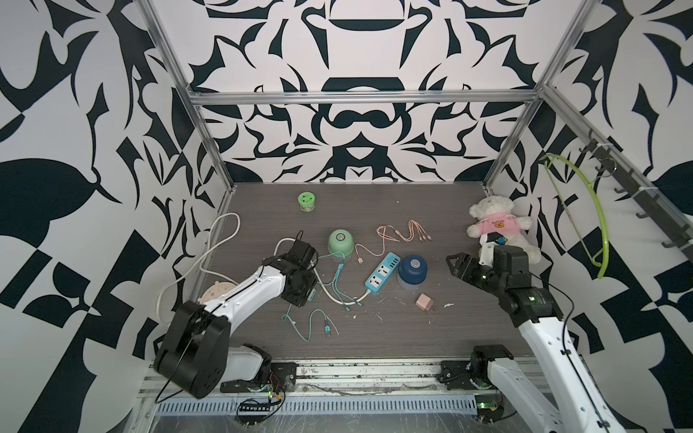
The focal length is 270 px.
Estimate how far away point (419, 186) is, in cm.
122.6
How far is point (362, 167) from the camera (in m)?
1.206
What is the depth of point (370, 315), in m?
0.865
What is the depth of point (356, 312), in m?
0.871
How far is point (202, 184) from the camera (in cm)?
105.5
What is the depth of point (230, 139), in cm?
108.4
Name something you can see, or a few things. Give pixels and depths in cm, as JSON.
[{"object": "green lidded round tin", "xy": [306, 200], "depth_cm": 109.9}, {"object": "pink charger plug cube", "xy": [424, 302], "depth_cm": 86.5}]
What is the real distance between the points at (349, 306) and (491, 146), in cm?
86.0
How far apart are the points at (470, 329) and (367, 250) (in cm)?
41.4
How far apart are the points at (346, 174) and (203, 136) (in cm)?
58.4
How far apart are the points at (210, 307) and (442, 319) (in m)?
0.692
